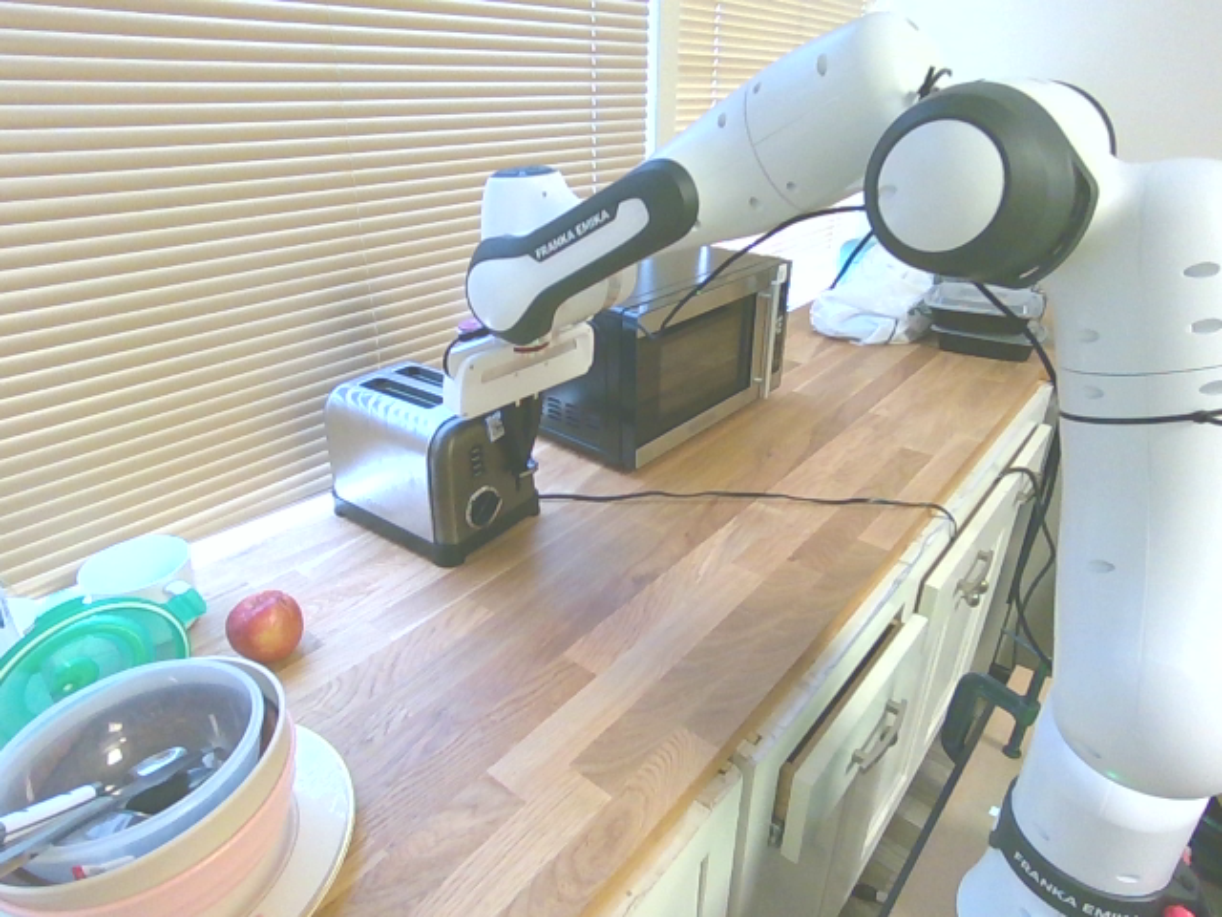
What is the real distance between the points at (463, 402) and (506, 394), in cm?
6.0
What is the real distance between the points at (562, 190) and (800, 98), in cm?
31.0
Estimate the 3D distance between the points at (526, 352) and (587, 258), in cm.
24.8
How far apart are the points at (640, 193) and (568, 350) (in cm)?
35.8
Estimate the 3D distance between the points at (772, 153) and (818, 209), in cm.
6.1
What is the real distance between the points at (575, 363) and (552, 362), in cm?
3.9
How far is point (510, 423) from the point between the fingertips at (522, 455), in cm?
6.0
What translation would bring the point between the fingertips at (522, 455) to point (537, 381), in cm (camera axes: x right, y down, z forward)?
2.5, -8.7, -6.6
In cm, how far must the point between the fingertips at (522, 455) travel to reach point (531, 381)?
11.5
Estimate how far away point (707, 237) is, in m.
0.60
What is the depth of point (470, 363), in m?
0.82
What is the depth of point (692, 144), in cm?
57.1
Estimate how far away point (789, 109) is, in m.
0.52
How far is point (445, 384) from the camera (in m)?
0.84
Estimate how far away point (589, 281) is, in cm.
63.5
